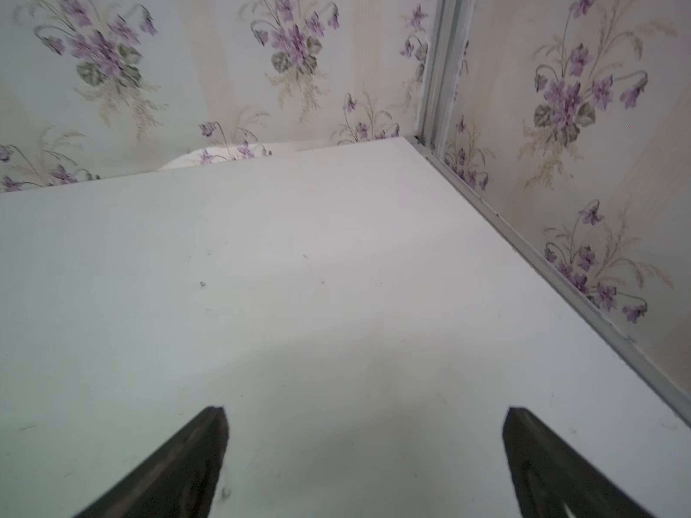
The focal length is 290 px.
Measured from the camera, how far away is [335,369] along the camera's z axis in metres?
0.207

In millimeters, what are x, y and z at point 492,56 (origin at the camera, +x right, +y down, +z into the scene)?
(191, -245, 368)

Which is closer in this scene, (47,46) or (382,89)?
(47,46)

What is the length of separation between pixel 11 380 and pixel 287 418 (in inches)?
7.30

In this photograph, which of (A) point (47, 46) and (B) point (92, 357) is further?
(A) point (47, 46)

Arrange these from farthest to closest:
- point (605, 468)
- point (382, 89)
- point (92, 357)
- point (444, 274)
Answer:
1. point (382, 89)
2. point (444, 274)
3. point (92, 357)
4. point (605, 468)

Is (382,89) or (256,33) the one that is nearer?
(256,33)

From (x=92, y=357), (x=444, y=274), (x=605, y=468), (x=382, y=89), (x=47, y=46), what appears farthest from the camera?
(x=382, y=89)

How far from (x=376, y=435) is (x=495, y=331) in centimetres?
12.2

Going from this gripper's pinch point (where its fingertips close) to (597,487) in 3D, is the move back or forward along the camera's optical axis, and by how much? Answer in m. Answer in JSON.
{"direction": "back", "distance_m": 0.036}

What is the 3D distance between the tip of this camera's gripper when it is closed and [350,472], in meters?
0.095

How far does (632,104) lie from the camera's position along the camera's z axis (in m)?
0.239

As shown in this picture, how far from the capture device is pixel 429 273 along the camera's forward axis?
271mm

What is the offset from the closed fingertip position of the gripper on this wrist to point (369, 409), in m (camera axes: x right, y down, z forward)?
(0.012, 0.041, 0.093)

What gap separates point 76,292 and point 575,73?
0.488 m

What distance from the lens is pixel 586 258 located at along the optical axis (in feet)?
0.977

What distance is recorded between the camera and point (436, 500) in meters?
0.157

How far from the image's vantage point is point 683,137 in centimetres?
21.3

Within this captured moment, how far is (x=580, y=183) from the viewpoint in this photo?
0.291 m

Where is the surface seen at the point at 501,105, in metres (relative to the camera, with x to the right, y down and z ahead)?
(0.201, -0.184, 0.365)

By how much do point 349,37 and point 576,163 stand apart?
0.349 meters

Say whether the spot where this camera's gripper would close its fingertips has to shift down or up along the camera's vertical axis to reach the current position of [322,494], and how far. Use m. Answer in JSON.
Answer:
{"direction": "down", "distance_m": 0.069}

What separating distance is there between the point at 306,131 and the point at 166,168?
216 millimetres

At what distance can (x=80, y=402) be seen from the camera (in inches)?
7.55

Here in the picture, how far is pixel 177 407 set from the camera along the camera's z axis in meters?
0.190

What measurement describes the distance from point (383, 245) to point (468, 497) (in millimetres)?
195

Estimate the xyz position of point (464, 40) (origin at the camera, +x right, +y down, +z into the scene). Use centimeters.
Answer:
(17.1, -29.1, 40.7)
